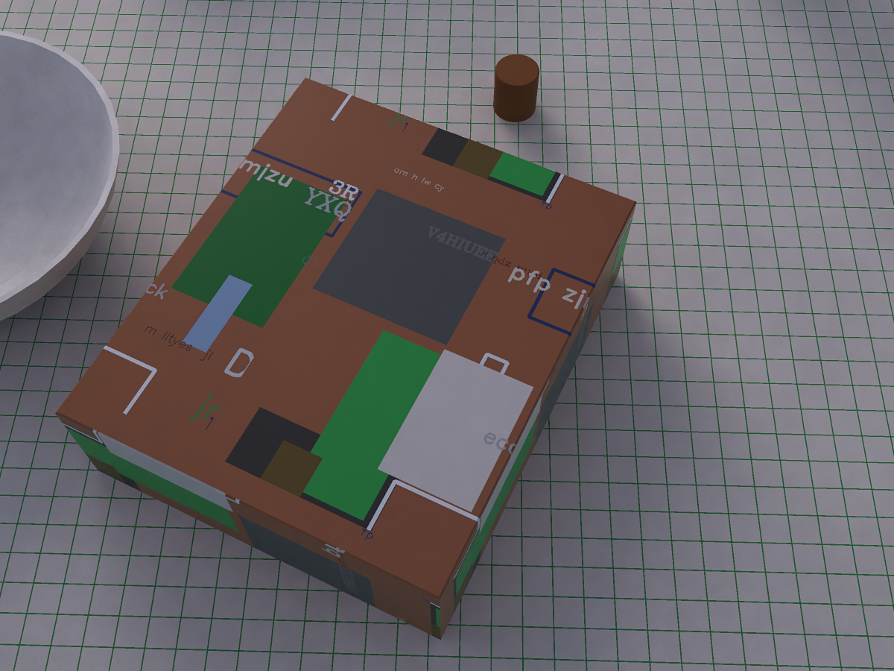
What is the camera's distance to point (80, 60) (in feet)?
1.93

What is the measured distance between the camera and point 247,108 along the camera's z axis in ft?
1.87

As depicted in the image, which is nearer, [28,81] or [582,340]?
[582,340]

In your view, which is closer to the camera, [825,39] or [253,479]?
[253,479]

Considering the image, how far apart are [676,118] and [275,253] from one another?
0.798 feet

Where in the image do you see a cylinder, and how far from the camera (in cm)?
(515,88), 54.2 cm

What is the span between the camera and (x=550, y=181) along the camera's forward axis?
469 mm

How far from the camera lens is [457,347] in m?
0.43

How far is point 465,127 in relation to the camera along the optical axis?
22.17 inches

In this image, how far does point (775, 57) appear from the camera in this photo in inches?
23.16

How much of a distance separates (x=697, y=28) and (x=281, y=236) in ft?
0.96

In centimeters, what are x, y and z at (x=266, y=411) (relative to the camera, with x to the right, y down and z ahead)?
(-7.1, 3.0, 41.3)

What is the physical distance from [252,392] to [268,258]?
6.4cm

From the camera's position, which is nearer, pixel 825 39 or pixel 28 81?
pixel 28 81

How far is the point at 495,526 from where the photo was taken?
0.45m

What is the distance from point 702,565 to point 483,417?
0.12 m

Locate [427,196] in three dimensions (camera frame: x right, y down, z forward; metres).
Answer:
(-0.009, -0.062, 0.465)

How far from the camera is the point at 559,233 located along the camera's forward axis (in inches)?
17.92
